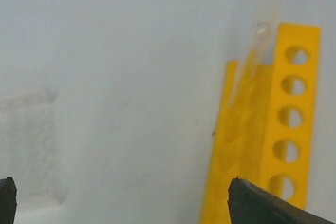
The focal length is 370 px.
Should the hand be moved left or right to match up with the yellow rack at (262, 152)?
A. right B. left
A
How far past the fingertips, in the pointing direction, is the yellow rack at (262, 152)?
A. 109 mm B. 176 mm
A
